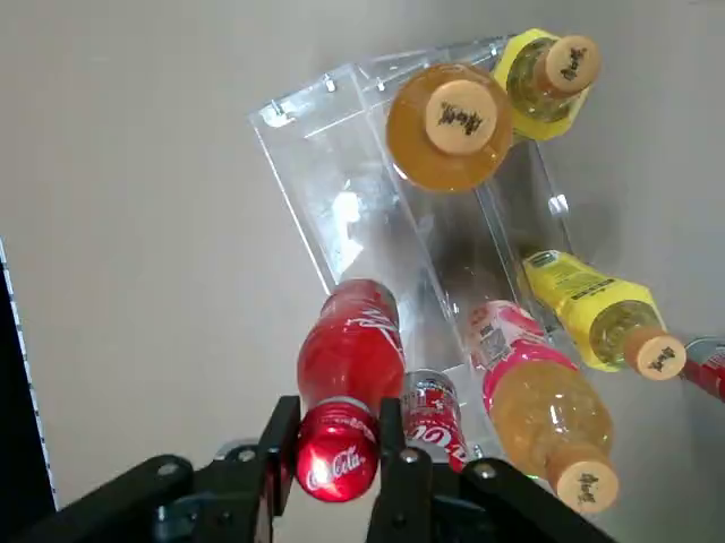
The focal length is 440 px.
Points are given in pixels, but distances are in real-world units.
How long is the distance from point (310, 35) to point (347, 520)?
1.914 feet

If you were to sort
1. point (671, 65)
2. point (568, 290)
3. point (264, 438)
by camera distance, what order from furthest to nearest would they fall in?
point (671, 65)
point (568, 290)
point (264, 438)

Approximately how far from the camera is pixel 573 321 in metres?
0.32

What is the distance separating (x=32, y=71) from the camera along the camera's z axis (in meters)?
0.48

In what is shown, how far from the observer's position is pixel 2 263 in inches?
21.11

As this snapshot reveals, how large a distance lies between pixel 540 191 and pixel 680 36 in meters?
0.19

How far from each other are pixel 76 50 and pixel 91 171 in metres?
0.13

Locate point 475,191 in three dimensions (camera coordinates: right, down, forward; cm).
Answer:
(11.7, -9.1, 46.6)

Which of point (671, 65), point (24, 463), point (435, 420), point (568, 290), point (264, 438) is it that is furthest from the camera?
point (24, 463)

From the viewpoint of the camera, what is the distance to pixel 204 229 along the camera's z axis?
1.645 feet

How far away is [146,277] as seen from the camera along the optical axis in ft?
1.71

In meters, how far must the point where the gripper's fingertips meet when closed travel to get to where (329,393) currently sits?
0.01

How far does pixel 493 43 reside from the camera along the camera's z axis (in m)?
0.43

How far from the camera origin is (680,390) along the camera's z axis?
19.55 inches

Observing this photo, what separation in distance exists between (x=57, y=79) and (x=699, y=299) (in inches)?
29.11

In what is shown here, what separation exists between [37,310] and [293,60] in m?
0.44

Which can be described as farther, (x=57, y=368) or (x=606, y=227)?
(x=57, y=368)

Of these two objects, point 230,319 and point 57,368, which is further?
point 57,368

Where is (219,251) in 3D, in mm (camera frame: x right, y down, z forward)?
(-167, -30, 506)

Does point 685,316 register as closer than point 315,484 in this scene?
No

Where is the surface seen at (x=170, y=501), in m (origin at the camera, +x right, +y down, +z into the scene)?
(-0.044, 0.051, 0.099)

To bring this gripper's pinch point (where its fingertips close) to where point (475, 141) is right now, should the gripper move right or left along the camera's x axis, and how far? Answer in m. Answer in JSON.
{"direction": "right", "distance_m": 0.052}

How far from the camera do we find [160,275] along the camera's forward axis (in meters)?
0.52

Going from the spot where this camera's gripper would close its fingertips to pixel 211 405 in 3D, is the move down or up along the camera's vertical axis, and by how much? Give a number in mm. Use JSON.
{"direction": "down", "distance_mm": 111}

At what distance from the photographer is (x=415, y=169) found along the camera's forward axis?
21.6 centimetres

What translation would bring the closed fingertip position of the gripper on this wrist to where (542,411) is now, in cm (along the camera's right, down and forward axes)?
(10.9, 2.6, 9.3)

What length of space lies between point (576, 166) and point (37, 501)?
819 mm
